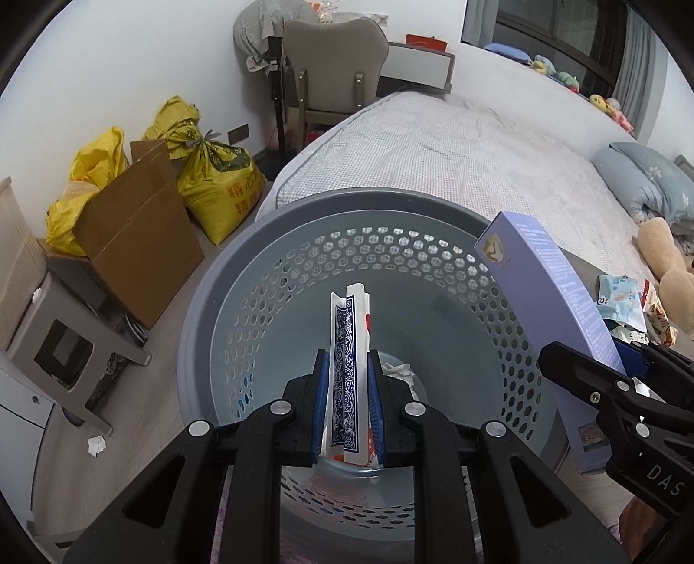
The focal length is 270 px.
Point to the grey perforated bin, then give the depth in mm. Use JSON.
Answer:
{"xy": [243, 277], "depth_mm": 177}

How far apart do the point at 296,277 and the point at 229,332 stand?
0.086m

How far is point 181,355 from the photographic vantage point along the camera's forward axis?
4.72 inches

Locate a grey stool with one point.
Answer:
(65, 343)

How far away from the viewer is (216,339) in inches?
5.90

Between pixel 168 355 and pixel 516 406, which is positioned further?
pixel 168 355

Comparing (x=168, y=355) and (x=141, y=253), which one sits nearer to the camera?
(x=141, y=253)

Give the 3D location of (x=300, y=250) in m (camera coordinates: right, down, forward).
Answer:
(-0.039, -0.033, 0.221)

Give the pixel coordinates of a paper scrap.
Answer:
(95, 445)

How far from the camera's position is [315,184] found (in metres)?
0.438

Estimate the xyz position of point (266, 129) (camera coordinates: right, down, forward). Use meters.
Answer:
(-0.499, -1.000, 1.382)

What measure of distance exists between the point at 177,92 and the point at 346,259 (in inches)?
46.08

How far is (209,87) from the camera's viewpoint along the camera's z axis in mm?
849

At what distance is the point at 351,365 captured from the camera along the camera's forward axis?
115 mm

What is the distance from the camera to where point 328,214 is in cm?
21.2

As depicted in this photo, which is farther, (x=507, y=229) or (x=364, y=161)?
(x=364, y=161)

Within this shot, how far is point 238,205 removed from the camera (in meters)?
1.036

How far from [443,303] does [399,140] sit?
499 millimetres

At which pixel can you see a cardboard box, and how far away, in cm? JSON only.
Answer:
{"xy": [134, 233], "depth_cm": 59.3}

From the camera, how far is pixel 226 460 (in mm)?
61

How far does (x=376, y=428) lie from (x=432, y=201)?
0.621 feet
